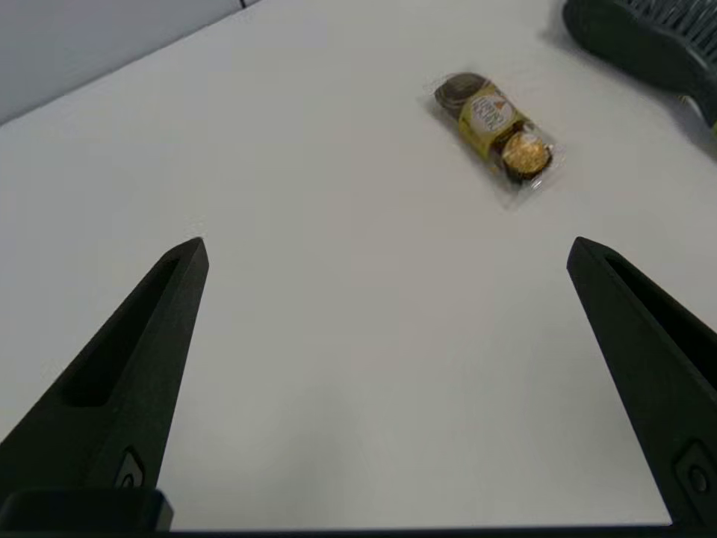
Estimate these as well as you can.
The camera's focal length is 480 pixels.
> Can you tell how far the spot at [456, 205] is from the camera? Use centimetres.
Roughly 37.7 cm.
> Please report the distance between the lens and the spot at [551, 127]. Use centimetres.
Roughly 39.4 cm.
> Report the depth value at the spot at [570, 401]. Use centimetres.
Roughly 29.8 cm.
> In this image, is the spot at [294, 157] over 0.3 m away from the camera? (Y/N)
Y.
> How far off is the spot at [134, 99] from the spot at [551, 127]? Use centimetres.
Roughly 41.0 cm.
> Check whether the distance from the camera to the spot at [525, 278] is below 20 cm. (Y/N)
N.
